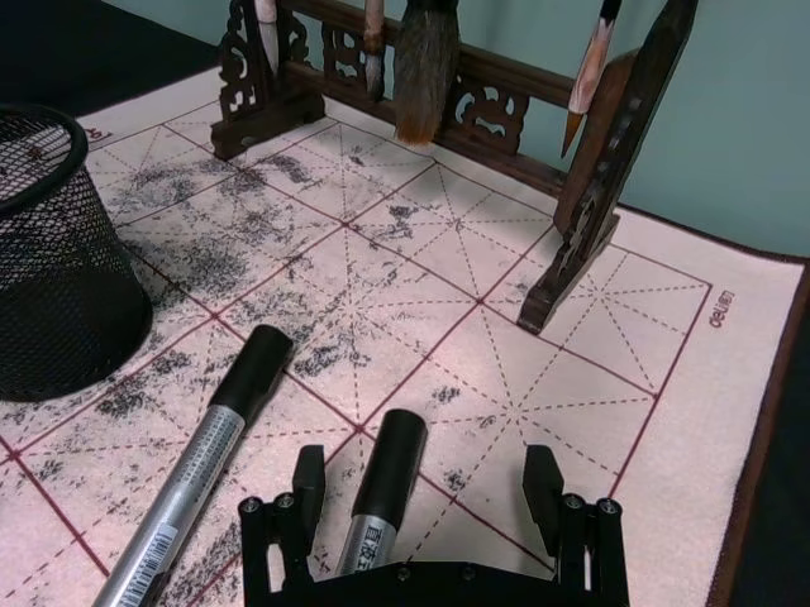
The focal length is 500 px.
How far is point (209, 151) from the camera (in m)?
0.361
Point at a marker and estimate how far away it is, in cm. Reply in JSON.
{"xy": [139, 576], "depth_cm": 16.2}
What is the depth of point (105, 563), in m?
0.175
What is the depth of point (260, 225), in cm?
30.6
